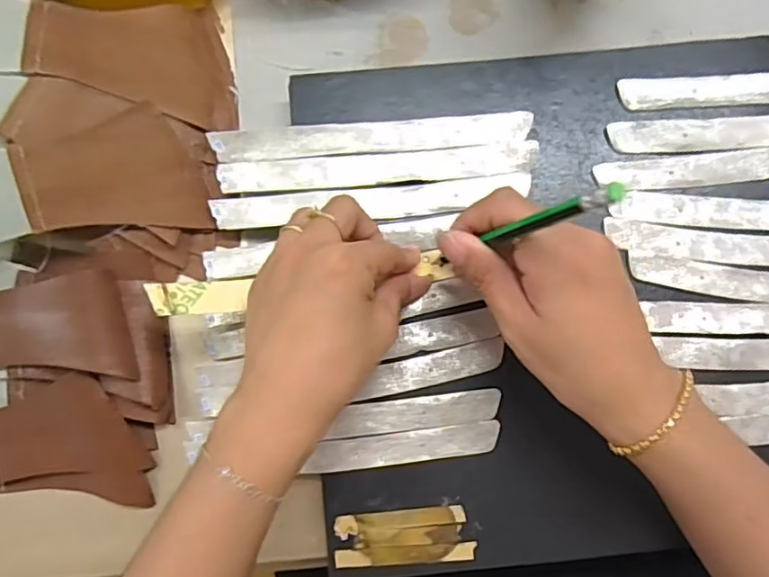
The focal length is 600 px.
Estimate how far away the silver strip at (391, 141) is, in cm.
35.7
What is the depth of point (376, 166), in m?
0.355
